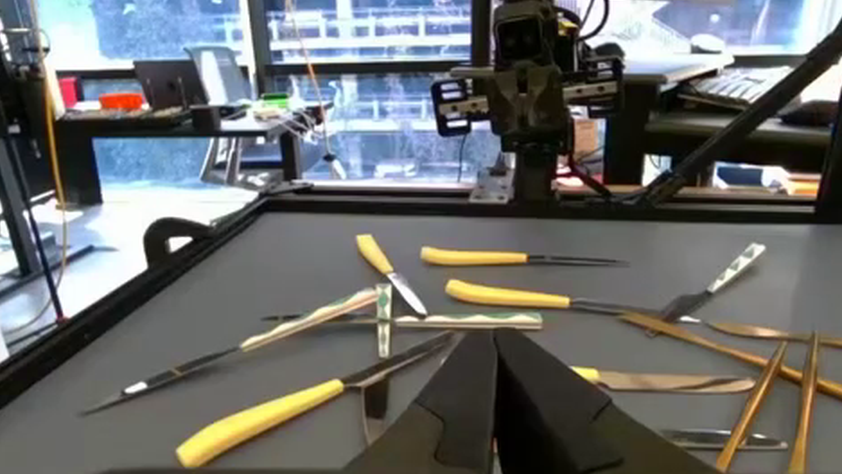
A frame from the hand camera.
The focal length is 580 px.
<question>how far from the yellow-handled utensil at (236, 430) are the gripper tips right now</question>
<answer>Something like 28.5 cm.</answer>
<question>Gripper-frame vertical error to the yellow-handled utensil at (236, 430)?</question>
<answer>The gripper should go 16.4 cm down.</answer>
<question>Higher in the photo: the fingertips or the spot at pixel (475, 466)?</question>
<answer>The fingertips are higher in the photo.</answer>
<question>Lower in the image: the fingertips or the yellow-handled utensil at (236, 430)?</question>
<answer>In the image, the yellow-handled utensil at (236, 430) appears lower than the fingertips.</answer>
